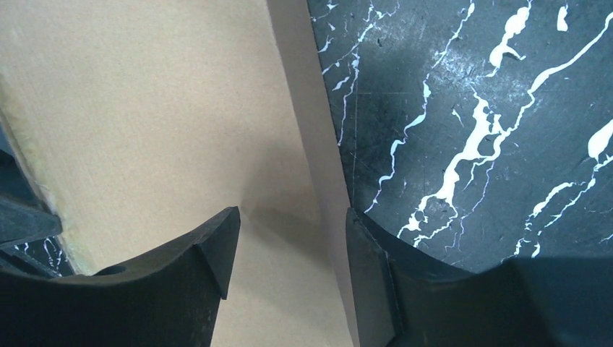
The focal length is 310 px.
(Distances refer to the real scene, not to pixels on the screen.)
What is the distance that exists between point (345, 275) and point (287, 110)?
0.300 feet

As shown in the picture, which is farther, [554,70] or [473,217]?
[473,217]

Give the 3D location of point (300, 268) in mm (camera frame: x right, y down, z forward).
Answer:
(-4, 48, 164)

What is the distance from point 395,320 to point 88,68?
18.1 cm

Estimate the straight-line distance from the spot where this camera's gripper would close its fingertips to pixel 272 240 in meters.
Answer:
0.023

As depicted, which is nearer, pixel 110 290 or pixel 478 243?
pixel 110 290

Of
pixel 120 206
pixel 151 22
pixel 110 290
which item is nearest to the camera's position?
pixel 110 290

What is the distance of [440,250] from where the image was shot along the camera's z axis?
206 millimetres

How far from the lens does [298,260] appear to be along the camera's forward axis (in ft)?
0.534

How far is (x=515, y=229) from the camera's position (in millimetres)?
189

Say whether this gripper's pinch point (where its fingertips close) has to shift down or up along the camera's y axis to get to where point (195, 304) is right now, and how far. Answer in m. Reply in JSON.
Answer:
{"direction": "down", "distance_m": 0.019}

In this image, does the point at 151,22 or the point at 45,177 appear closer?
the point at 151,22

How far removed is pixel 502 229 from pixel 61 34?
26.8 cm

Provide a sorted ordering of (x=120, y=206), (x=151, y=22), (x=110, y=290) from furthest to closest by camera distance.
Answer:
(x=120, y=206), (x=151, y=22), (x=110, y=290)

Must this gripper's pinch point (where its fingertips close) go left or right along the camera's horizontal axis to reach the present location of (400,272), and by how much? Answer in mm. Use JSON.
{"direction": "right", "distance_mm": 28}

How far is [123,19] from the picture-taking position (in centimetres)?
14.5

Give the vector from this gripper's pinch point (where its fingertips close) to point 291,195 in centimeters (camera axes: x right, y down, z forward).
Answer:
(0.0, -0.8, 0.3)

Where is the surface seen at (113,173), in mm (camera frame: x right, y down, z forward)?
(-110, -2, 177)

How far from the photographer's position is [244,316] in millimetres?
185

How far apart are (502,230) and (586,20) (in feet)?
0.382

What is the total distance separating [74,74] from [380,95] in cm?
16.7

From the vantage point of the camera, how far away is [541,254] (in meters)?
0.189

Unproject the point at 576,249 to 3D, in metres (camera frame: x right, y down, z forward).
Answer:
(0.159, 0.043, 0.183)

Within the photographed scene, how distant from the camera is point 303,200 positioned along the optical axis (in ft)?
0.499

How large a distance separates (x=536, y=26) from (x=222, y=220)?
17.7 centimetres

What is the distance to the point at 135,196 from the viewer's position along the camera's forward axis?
177 mm

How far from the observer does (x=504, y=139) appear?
0.175m
